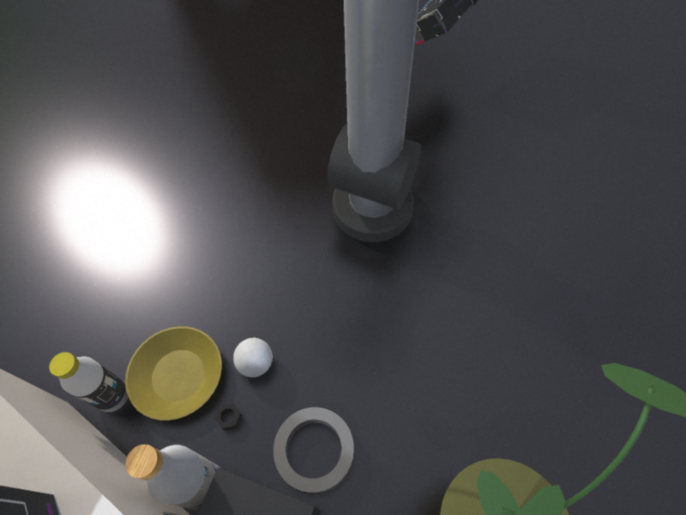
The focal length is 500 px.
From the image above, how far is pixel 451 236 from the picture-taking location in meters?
0.869

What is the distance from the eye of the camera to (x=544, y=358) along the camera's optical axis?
75.7 cm

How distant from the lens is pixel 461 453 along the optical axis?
2.271 feet

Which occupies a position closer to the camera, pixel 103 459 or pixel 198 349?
pixel 103 459

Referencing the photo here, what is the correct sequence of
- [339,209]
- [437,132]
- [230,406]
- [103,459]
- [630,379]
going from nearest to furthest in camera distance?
[630,379] < [103,459] < [230,406] < [339,209] < [437,132]

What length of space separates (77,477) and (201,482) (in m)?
0.155

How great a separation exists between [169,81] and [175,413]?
71.9 centimetres

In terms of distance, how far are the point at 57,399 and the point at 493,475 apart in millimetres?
606

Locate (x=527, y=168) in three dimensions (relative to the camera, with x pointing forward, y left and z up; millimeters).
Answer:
(941, -347, 167)

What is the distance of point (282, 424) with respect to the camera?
0.694 m

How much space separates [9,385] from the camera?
55.2cm

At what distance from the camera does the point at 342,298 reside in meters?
0.815

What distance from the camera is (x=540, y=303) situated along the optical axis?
2.633ft

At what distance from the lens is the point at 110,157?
0.977 metres

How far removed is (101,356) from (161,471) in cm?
34.4

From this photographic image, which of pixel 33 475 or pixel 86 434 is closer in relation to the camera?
pixel 33 475

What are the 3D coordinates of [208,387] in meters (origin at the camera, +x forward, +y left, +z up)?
(0.730, 0.196, -0.189)
